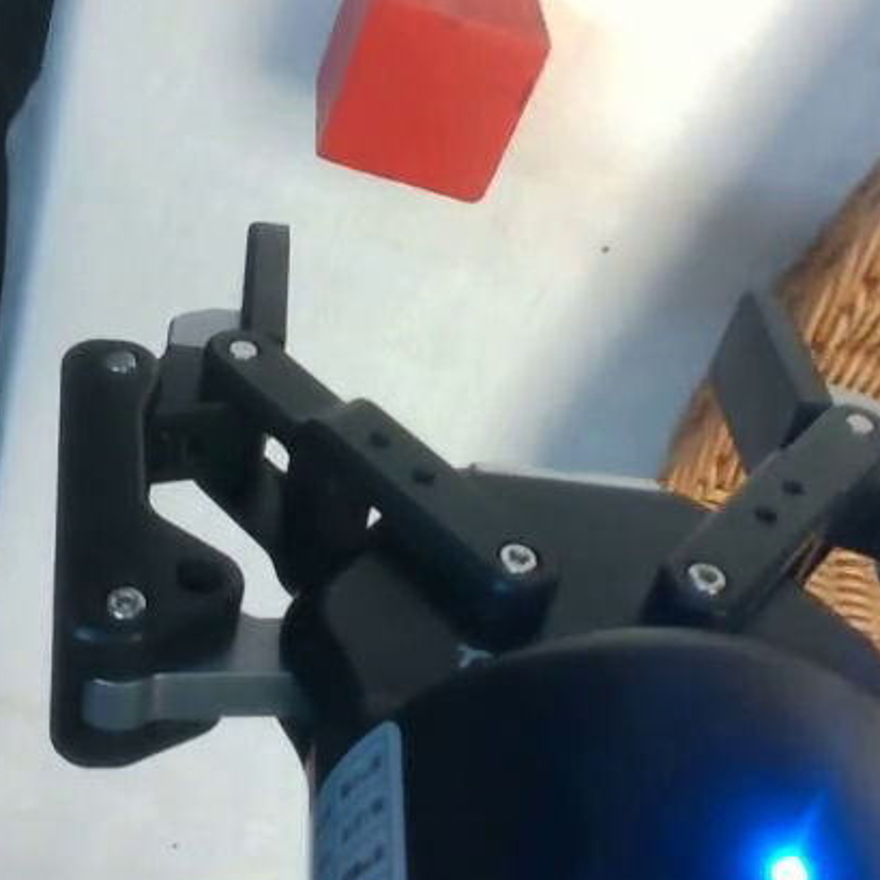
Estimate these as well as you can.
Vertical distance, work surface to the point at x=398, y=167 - 5.2 centimetres
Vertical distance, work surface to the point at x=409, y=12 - 5.1 centimetres
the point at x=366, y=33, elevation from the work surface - 5.2 centimetres
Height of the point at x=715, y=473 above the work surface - 6.5 centimetres
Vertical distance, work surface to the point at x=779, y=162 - 0.0 centimetres
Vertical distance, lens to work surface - 37.2 centimetres
